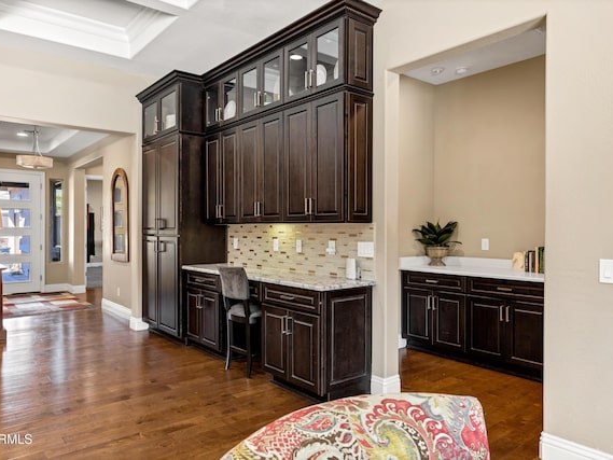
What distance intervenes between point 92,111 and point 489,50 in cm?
434

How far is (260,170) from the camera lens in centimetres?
424

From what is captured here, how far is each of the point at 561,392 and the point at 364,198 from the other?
175 centimetres

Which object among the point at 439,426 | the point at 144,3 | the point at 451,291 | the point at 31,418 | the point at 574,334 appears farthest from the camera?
the point at 451,291

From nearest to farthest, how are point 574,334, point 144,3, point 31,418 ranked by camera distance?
point 574,334 < point 31,418 < point 144,3

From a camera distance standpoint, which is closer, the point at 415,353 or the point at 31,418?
the point at 31,418

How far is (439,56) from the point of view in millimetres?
3105

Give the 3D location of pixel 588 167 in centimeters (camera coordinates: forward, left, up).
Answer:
(239, -144, 32)

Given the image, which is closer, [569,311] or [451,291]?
[569,311]

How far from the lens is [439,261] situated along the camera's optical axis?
16.5 feet

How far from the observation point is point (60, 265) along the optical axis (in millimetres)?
9397

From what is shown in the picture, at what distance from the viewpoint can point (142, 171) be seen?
579 cm

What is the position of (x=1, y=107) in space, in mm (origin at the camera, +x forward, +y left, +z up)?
(4811, 3189, 1284)

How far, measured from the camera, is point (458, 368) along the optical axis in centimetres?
424

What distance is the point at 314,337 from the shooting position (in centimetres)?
332

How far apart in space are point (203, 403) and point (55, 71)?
405 centimetres

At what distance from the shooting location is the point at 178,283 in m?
5.05

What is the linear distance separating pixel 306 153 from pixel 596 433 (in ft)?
8.45

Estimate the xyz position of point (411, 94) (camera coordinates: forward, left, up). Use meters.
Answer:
(5.09, -1.14, 1.49)

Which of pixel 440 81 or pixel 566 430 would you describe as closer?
pixel 566 430

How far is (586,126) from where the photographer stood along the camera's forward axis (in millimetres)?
2396

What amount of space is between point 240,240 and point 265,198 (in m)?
1.17

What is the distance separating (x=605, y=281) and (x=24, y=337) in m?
5.74
